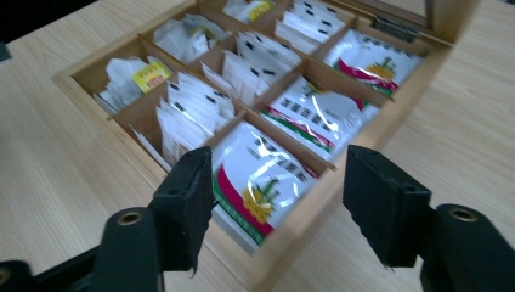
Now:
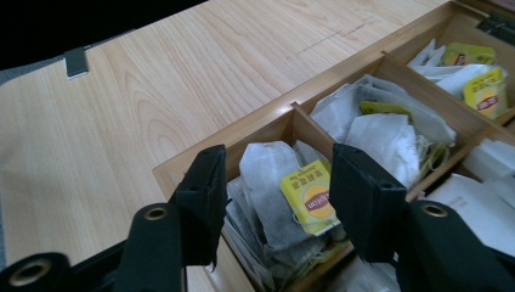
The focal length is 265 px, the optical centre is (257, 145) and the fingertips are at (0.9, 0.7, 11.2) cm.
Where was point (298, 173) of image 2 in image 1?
[143, 69]
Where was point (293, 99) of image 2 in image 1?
[138, 31]
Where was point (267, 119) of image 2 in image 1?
[121, 43]
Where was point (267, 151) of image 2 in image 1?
[126, 63]
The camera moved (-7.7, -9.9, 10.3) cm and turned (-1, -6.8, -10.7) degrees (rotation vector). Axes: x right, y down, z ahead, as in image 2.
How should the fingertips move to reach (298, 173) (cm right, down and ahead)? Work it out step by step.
Match in image 1: (143, 69)
Lens distortion: small
With the camera's turn undone = (143, 69) rotated by (1, 6.8, 10.7) degrees = (194, 51)
Parallax in y = 51 − 173 = -122 px
Pixels from centre = 51 − 145 = -94 px
Depth = (focal length × move down − pixels from centre × move ahead) ÷ parallax = (265 × (-9.9) − (-94) × 10.3) ÷ (-122) = (-2623.5 − (-968.2)) ÷ (-122) = -1655.3 ÷ (-122) = 13.6 cm
Right of the camera = (x − centre x) × depth ÷ focal length = (298 − 257) × 13.6 ÷ 265 = 2.1 cm
Down from the camera = (y − centre y) × depth ÷ focal length = (173 − 145) × 13.6 ÷ 265 = 1.4 cm
Offset = (right, down, depth) − fingertips = (2.1, 1.4, 13.6) − (0.9, 0.7, 11.2) = (1.2, 0.7, 2.4) cm
Is that point where the fingertips would close? no
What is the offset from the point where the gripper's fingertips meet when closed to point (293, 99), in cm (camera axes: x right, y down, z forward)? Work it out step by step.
Match in image 1: (138, 31)
Lens distortion: small
With the camera's turn undone = (138, 31) rotated by (1, 6.8, 10.7) degrees = (196, 13)
Parallax in x = 196 − 293 = -97 px
Pixels from centre = 196 − 257 = -61 px
Depth = (focal length × move right − pixels from centre × move ahead) ÷ parallax = (265 × (-7.7) − (-61) × 10.3) ÷ (-97) = (-2040.5 − (-628.3)) ÷ (-97) = -1412.2 ÷ (-97) = 14.6 cm
Right of the camera = (x − centre x) × depth ÷ focal length = (293 − 257) × 14.6 ÷ 265 = 2.0 cm
Down from the camera = (y − centre y) × depth ÷ focal length = (99 − 145) × 14.6 ÷ 265 = -2.5 cm
Offset = (right, down, depth) − fingertips = (2.0, -2.5, 14.6) − (0.9, 0.7, 11.2) = (1.1, -3.2, 3.4) cm
Is that point where the fingertips would close? no
